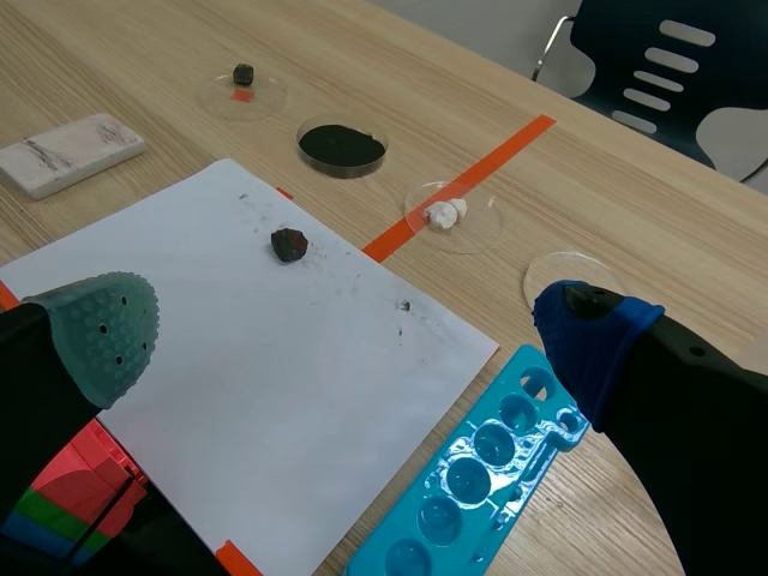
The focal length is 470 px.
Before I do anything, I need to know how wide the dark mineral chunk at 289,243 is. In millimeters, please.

roughly 24 millimetres

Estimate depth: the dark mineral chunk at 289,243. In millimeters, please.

roughly 355 millimetres

